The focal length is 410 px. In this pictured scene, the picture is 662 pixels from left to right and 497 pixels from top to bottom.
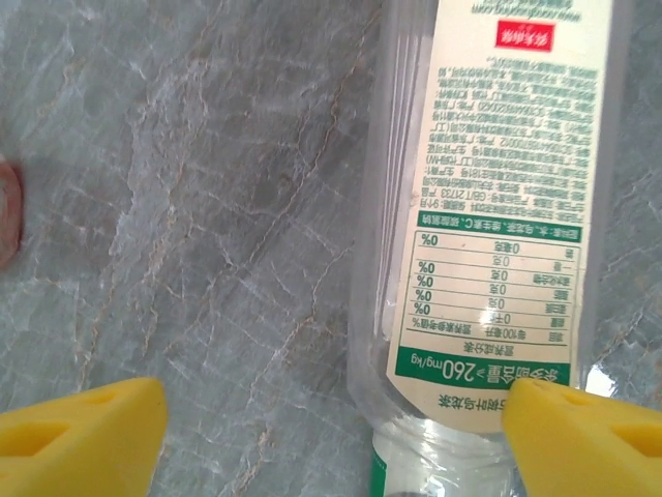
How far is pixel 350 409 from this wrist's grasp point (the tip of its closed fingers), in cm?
7.0

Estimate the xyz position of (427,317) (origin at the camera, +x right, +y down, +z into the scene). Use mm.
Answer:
(23, 18, 102)

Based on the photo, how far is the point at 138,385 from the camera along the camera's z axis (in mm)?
84

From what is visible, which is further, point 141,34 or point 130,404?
point 141,34

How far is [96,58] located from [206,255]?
0.363 feet

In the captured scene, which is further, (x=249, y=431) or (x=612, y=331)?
(x=249, y=431)

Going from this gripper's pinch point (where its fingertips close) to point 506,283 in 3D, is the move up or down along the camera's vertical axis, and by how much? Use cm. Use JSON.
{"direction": "up", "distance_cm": 2.6}

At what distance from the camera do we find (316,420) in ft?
0.521

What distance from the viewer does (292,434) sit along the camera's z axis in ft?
0.526

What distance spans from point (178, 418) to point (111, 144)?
0.126 metres

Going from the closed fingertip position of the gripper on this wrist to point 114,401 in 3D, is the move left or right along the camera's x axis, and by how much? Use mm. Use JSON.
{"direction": "left", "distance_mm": 43}

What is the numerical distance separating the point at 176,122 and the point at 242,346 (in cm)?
10.2

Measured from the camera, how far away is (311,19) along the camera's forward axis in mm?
170

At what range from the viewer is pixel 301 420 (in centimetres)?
16.0

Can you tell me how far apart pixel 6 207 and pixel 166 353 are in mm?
102

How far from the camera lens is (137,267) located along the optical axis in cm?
17.8

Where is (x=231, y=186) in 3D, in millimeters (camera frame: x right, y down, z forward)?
(-44, -25, 172)

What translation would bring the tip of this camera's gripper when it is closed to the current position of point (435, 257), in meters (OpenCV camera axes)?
(0.025, -0.032, 0.008)

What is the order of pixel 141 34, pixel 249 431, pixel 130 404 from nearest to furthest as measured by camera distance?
pixel 130 404 < pixel 249 431 < pixel 141 34

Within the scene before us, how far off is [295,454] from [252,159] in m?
0.121

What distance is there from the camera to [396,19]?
0.164 metres

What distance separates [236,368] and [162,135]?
4.22 inches

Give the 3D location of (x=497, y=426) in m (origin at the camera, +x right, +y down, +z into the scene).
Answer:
(0.040, 0.045, 0.099)

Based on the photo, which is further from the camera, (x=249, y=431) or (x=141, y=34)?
(x=141, y=34)

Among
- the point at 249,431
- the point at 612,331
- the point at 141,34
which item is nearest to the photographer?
the point at 612,331

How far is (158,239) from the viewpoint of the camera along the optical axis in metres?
0.177

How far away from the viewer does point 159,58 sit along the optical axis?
18.3cm
